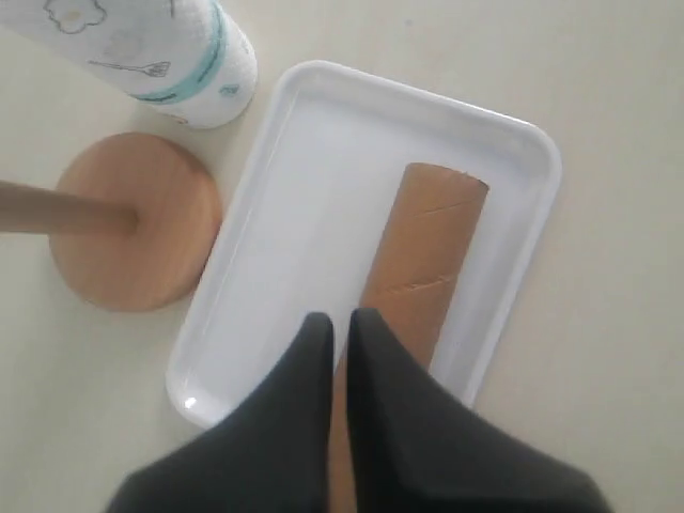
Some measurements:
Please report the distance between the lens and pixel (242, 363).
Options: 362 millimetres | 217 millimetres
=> 362 millimetres
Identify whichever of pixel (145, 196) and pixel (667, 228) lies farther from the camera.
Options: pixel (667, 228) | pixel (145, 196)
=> pixel (145, 196)
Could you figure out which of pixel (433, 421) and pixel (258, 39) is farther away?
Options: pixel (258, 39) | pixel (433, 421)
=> pixel (258, 39)
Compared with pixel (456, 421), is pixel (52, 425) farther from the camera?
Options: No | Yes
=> Yes
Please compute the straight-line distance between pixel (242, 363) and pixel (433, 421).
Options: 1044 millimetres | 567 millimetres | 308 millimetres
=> 308 millimetres
